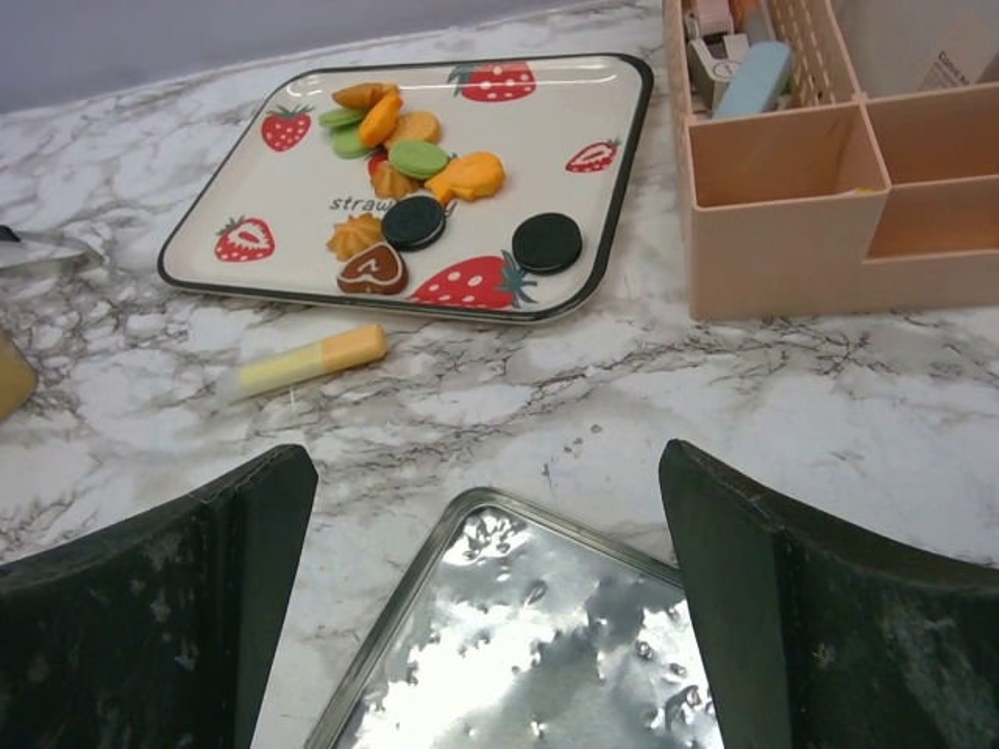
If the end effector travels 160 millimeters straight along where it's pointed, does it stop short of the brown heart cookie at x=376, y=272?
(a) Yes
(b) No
a
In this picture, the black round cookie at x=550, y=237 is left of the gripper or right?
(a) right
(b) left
a
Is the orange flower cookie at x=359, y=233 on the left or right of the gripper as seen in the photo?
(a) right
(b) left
b
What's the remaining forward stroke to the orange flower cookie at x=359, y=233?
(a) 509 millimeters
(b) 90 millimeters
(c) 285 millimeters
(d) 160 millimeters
c
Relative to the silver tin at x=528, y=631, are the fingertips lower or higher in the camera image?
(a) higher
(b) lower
a
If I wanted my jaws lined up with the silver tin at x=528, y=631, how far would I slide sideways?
right: 17 millimeters
